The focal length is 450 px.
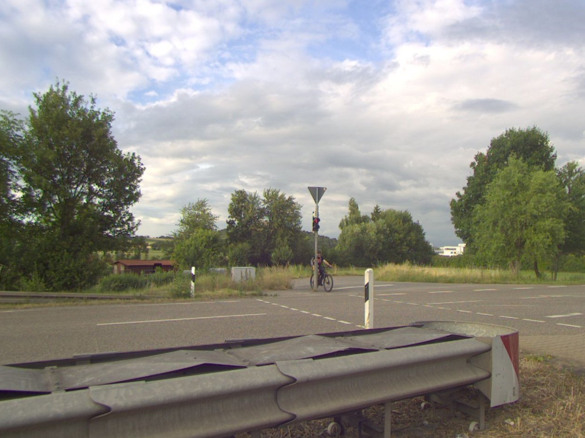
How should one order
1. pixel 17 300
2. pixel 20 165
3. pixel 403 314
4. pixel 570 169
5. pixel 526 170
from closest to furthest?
pixel 403 314 < pixel 17 300 < pixel 20 165 < pixel 526 170 < pixel 570 169

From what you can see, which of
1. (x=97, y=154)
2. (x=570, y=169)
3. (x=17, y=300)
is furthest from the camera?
(x=570, y=169)

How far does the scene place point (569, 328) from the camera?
28.0 feet

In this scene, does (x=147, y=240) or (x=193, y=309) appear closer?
(x=193, y=309)

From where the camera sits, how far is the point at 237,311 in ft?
35.8

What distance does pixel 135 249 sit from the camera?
219 feet

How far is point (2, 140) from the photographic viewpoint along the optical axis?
538 inches

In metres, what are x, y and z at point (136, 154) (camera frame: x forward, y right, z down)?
(16.94, -5.88, -2.30)

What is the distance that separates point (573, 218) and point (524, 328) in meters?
31.7

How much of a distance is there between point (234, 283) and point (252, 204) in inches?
2402

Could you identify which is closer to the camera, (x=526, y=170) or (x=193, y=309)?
(x=193, y=309)

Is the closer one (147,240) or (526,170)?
(526,170)

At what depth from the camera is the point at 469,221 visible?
3797cm

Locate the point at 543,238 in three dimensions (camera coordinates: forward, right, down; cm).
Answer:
(3168, 1723, 136)

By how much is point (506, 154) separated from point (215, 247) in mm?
28827

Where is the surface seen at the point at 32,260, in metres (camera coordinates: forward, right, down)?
(15.40, -9.03, 1.38)

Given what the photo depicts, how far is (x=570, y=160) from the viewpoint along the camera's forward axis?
37.0m

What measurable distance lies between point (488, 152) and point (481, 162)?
36.4 inches

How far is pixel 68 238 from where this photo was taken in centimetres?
1625

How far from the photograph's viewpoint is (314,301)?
13.4 m

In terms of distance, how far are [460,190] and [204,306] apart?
115 feet

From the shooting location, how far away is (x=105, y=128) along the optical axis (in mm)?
15265

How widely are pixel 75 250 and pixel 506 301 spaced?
14.4 metres
